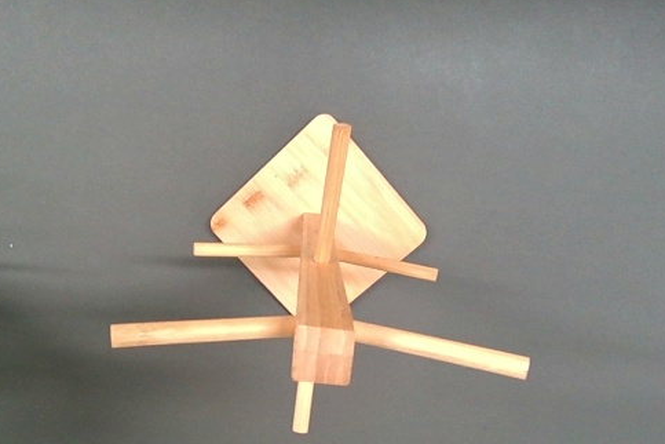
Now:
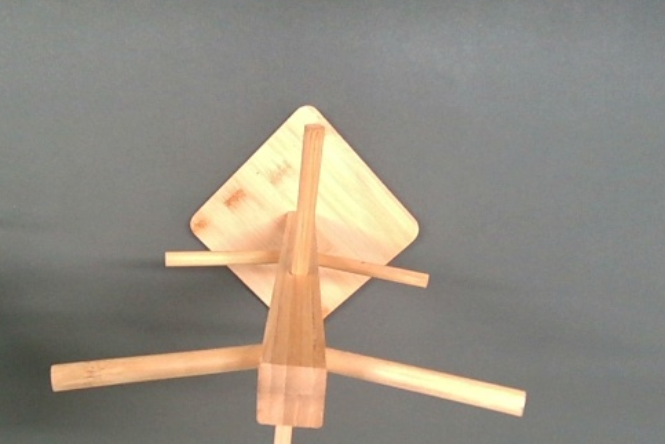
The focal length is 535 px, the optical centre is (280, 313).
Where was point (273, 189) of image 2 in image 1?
[290, 192]
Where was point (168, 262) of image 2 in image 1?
[197, 252]
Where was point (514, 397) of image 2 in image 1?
[518, 362]
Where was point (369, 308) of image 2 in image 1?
[378, 307]
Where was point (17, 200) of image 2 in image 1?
[46, 196]
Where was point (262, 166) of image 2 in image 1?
[280, 169]
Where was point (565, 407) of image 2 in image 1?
[563, 408]
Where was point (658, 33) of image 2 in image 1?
[653, 56]
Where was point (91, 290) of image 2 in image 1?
[112, 284]
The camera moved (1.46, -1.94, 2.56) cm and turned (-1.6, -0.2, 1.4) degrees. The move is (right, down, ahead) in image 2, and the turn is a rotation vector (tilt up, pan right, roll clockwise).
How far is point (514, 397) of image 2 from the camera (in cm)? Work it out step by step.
Same point in image 1: (518, 362)
Lens distortion: small
Without the rotation = (518, 362) rotated by (1.6, 0.2, -1.4) degrees = (521, 341)
Shift in y = 341 - 397 = -56 px
Pixels from centre = 341 - 313 = 28 px
Depth = (focal length * move down - pixels from centre * move ahead) / shift = (535 * (-1.94) - 28 * 2.56) / (-56) = (-1037.9 - 71.68) / (-56) = -1109.58 / (-56) = 19.8 cm
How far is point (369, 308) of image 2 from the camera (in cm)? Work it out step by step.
Same point in image 1: (378, 307)
Lens distortion: small
Without the rotation = (378, 307) rotated by (1.6, 0.2, -1.4) degrees = (380, 290)
Shift in y = 290 - 308 = -18 px
Pixels from centre = 290 - 313 = -23 px
Depth = (focal length * move down - pixels from centre * move ahead) / shift = (535 * (-1.94) - (-23) * 2.56) / (-18) = (-1037.9 - (-58.88)) / (-18) = -979.02 / (-18) = 54.4 cm
